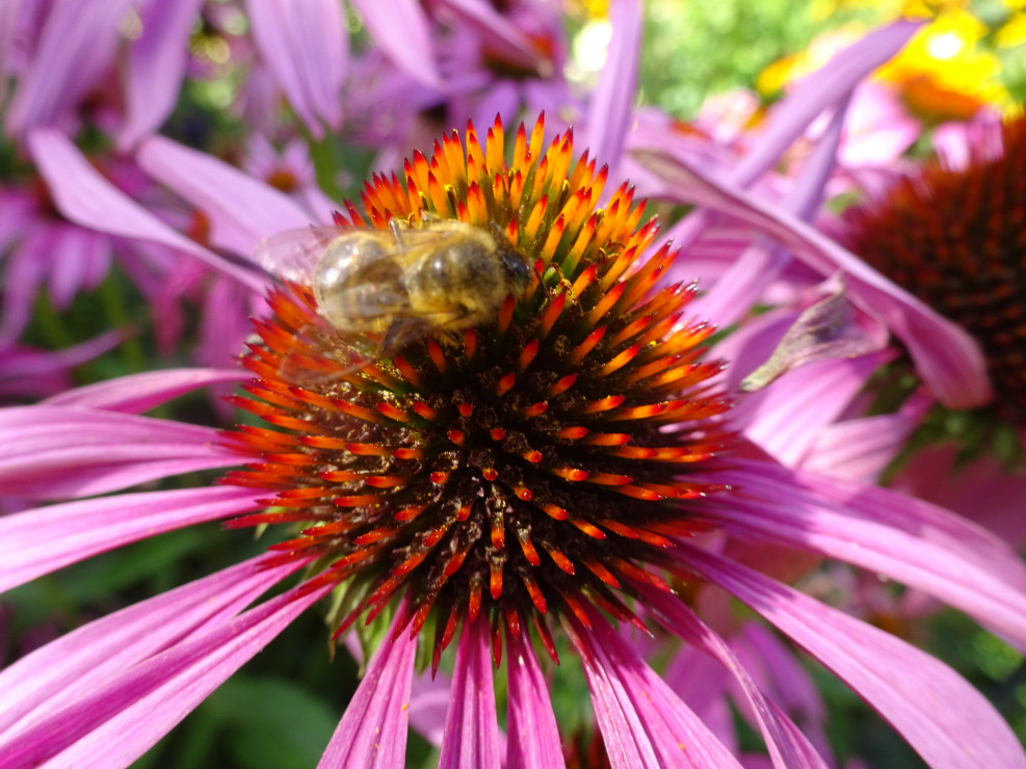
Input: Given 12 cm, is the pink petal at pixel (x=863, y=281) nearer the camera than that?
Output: yep
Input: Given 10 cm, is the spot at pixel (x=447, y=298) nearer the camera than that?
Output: yep
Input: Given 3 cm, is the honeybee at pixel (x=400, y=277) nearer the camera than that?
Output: nope
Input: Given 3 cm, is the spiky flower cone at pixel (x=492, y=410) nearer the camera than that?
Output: nope
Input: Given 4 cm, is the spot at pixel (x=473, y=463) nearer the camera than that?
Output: nope
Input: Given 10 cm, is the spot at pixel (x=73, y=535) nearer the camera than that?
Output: yep
